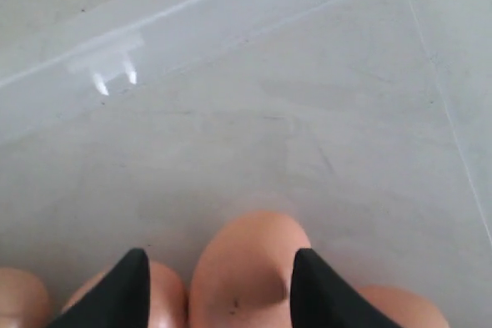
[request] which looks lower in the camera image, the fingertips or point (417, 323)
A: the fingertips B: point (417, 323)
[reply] B
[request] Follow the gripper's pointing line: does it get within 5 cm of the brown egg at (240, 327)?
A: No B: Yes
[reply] B
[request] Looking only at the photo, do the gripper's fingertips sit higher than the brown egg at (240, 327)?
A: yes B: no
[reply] A
